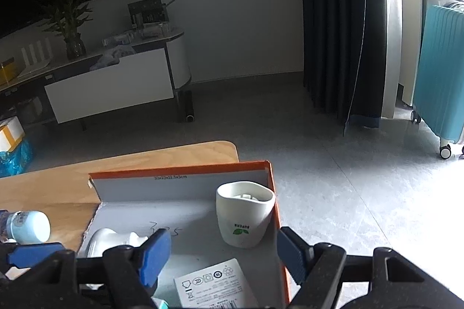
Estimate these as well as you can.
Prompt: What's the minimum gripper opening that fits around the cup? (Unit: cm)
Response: about 4.9 centimetres

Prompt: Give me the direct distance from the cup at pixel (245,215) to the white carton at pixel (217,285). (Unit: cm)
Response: about 6.5 centimetres

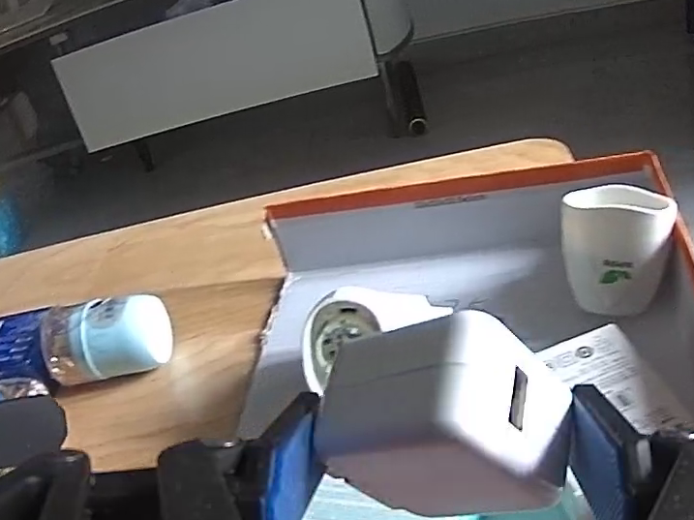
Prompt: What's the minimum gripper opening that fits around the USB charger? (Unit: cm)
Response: about 4.3 centimetres

